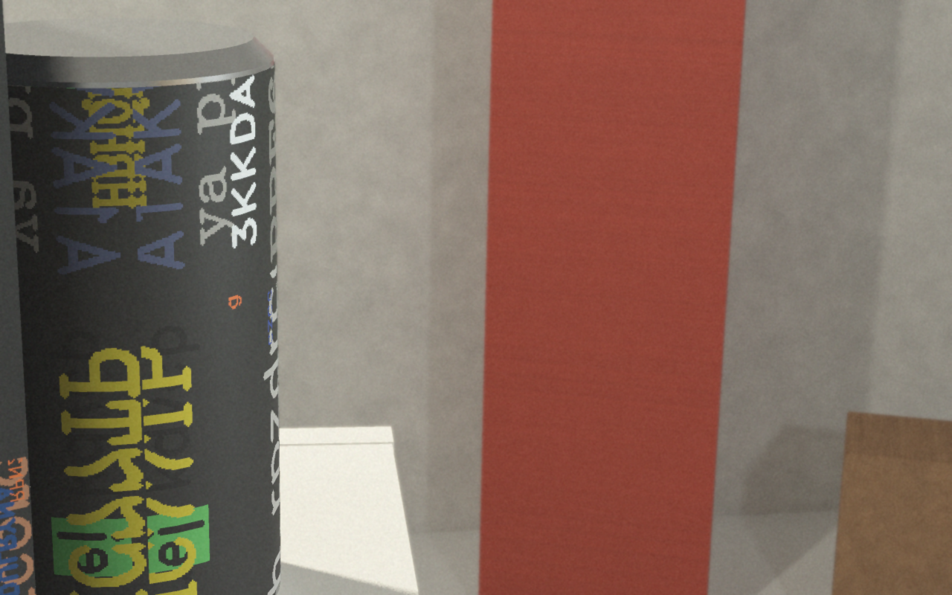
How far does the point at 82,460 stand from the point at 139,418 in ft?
0.045

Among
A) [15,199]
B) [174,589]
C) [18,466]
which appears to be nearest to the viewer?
[18,466]

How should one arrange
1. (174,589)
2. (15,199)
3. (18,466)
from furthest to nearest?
(174,589) → (15,199) → (18,466)

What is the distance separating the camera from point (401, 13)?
3256 mm

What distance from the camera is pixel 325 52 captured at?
3.251m

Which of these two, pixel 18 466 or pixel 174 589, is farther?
pixel 174 589

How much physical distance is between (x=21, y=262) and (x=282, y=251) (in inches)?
119.99

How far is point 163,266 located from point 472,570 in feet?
10.287

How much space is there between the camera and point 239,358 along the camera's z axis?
33.2cm

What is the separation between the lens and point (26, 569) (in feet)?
0.947

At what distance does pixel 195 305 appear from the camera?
0.321 meters

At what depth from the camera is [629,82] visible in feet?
9.487

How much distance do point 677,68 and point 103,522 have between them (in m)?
2.611

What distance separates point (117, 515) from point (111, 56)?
88 millimetres

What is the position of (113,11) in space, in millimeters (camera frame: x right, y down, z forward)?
(-677, -534, 3159)

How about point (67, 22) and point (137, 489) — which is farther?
point (67, 22)

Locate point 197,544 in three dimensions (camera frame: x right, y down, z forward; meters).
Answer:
(-0.055, 0.049, 0.334)

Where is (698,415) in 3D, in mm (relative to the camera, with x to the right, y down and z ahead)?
(398, 211, 3023)

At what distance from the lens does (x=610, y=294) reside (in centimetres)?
300.0

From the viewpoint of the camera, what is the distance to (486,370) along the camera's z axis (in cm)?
309.0

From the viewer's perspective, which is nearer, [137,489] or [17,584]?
[17,584]

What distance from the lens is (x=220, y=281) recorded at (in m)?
0.324

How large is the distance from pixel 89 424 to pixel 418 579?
308.4 cm
